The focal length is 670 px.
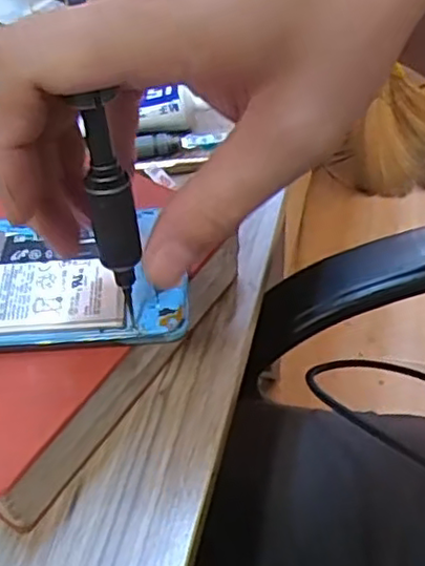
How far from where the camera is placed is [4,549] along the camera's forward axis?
26.0cm

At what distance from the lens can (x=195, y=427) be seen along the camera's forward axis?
290 mm

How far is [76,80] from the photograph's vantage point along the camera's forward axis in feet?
0.592

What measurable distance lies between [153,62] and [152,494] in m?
0.172

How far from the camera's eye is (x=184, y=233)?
21.8cm

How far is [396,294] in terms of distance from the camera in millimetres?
458

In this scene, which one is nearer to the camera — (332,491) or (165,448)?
(165,448)

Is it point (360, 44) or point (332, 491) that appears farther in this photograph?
point (332, 491)

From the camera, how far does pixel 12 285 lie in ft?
0.929

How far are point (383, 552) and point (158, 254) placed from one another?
0.881 feet

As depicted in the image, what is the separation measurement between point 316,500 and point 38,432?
8.85 inches

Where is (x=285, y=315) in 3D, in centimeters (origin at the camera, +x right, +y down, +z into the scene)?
(5.1, 2.3, 47.0)

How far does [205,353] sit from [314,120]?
0.146m

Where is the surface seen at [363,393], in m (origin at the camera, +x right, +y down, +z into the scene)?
(0.253, 0.185, 1.143)

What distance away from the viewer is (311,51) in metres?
0.190

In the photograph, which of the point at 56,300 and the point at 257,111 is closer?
the point at 257,111

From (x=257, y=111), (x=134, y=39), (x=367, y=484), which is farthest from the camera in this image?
(x=367, y=484)

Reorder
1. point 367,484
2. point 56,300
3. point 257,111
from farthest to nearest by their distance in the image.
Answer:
1. point 367,484
2. point 56,300
3. point 257,111

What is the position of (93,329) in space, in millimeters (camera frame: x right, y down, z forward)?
(-48, 19, 268)

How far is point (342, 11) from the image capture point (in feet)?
0.631

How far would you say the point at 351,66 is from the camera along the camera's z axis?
0.198 meters

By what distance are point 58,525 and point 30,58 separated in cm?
18.1
